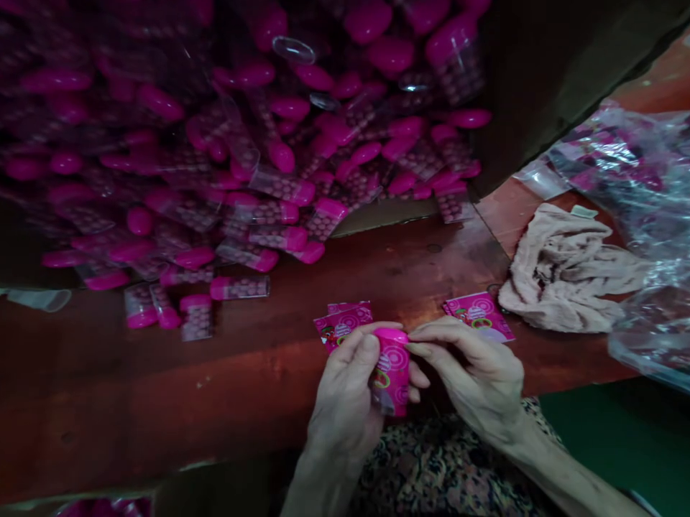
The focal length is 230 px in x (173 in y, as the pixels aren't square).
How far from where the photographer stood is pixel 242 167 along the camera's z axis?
23.3 cm

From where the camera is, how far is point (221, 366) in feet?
0.858

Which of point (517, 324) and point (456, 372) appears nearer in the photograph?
point (456, 372)

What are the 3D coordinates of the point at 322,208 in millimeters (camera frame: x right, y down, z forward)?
(-27, -79, 269)

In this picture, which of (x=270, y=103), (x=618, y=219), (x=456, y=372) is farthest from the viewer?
(x=618, y=219)

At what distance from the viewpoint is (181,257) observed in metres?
0.264

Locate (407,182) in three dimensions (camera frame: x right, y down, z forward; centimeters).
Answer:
(7.2, -11.7, 26.1)

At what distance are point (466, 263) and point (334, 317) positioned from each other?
181 millimetres

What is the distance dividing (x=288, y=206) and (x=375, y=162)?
0.449 ft

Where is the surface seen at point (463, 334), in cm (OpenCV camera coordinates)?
(8.0, 6.8, 15.3)

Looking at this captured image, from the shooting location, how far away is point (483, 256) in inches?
10.82

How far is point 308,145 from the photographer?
27.0 centimetres

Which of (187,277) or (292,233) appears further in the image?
(187,277)

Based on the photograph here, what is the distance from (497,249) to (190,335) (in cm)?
39.4

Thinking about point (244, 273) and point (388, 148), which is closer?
point (388, 148)

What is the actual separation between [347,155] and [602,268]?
0.311 meters

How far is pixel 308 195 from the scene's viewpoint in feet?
0.873

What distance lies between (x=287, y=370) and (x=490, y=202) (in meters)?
0.369

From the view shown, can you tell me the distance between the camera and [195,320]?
0.908 ft

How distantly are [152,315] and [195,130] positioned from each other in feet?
0.927

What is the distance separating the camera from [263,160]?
25.0cm

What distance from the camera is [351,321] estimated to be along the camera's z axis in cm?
26.2

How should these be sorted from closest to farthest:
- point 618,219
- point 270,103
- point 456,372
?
point 456,372 < point 270,103 < point 618,219
